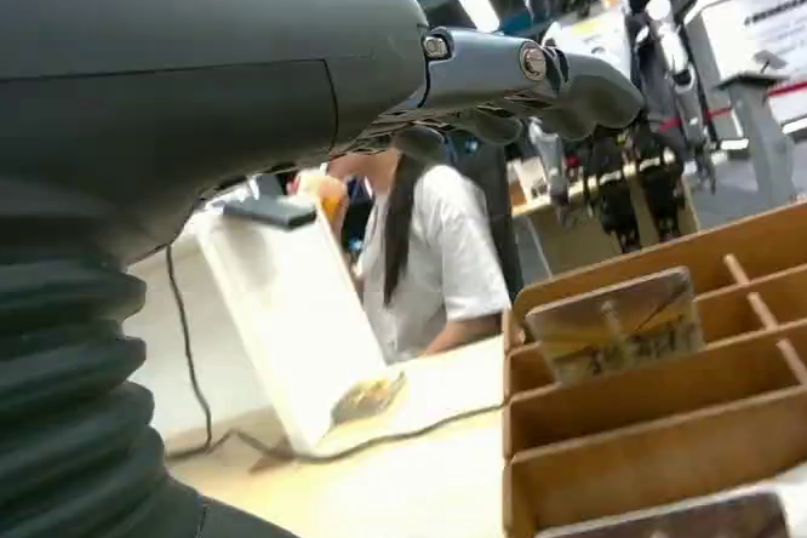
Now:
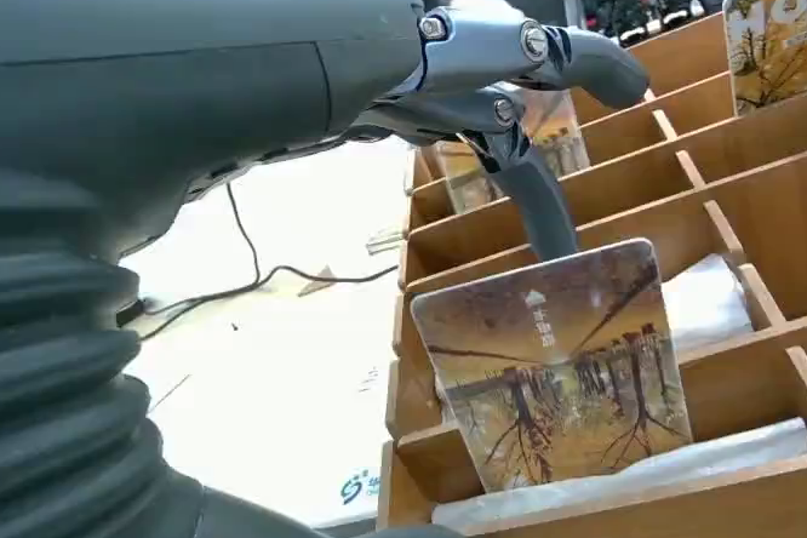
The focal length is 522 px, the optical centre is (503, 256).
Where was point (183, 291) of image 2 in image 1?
hidden
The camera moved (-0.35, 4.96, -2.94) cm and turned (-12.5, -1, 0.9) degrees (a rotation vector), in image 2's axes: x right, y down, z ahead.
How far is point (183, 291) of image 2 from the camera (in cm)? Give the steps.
In image 1: hidden, so can't triangulate
Depth ≈ 77.5 cm
